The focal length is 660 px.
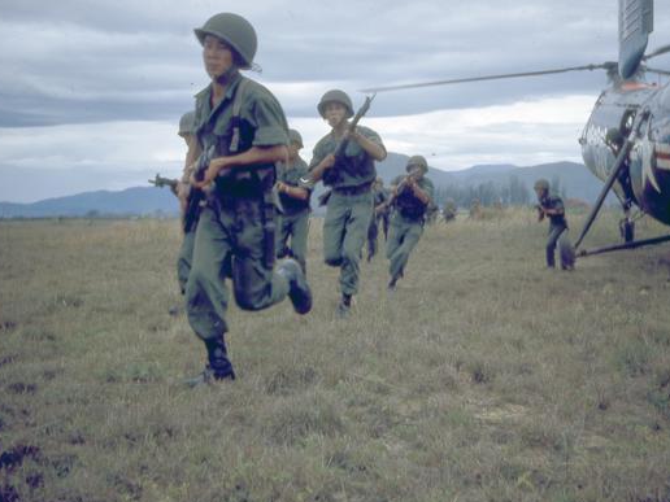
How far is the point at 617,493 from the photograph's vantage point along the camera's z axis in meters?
3.09

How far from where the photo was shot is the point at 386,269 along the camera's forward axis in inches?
517

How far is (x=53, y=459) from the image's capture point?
3.54 meters

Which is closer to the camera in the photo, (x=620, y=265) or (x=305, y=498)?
(x=305, y=498)

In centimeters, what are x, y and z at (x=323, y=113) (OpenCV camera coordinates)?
(-13, -164, 786)

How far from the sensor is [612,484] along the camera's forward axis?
317 cm

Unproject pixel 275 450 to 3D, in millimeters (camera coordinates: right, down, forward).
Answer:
(-330, 1118, 3680)

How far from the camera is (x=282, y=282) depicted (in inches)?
207

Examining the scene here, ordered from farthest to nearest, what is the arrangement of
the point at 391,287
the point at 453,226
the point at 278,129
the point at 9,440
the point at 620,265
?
the point at 453,226 > the point at 620,265 > the point at 391,287 > the point at 278,129 > the point at 9,440

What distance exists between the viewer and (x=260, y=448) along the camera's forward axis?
12.1ft

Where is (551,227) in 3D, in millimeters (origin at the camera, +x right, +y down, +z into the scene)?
(4125, -446, 12454)

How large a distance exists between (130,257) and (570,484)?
14.9m

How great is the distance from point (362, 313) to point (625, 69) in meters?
4.43

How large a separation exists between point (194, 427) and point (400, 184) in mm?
6484

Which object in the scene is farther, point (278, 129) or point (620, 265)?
point (620, 265)

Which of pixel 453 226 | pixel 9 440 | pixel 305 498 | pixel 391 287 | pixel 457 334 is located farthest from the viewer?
pixel 453 226

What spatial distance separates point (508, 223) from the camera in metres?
26.8

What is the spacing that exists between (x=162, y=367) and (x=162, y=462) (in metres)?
2.00

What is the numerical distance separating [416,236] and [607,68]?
5961 mm

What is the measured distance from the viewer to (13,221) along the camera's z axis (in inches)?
2864

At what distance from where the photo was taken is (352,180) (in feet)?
26.3

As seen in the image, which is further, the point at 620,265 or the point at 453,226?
the point at 453,226

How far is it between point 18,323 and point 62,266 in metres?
7.24
